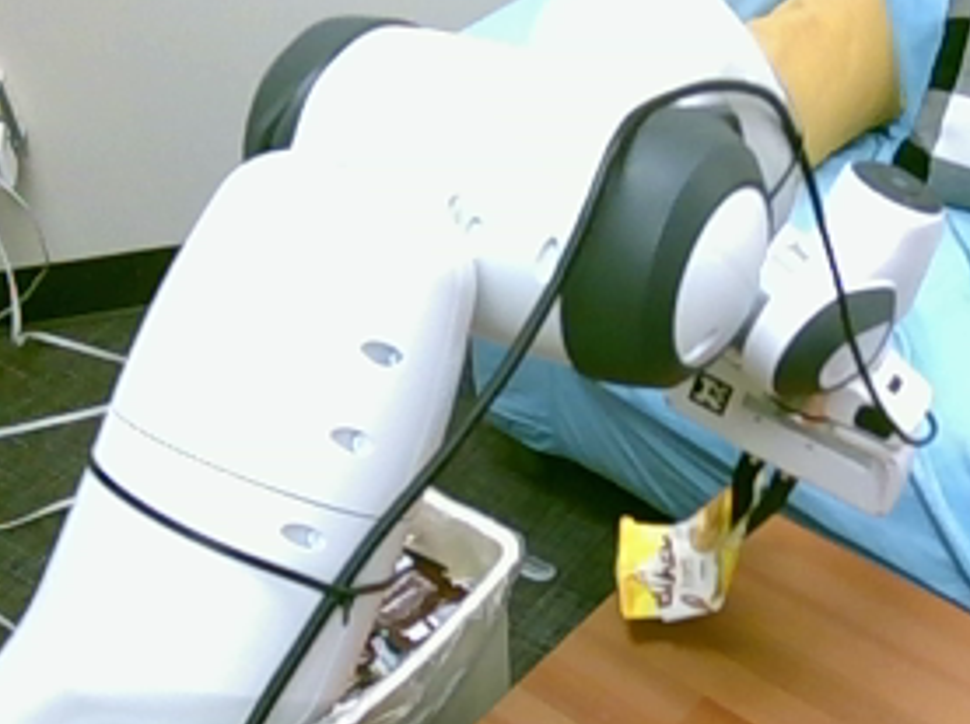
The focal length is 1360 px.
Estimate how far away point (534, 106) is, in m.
0.491
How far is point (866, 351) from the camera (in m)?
0.890
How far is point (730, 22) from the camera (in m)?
0.558
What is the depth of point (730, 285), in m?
0.481
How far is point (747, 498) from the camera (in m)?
1.107
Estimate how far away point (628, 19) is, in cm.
55.6
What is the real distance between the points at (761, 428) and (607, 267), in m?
0.589
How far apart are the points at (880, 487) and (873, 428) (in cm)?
6.2
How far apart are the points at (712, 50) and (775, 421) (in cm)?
50.5
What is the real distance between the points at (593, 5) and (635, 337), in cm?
17.9
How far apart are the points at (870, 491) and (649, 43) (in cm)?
54.0
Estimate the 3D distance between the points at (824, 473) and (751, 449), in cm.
6.2
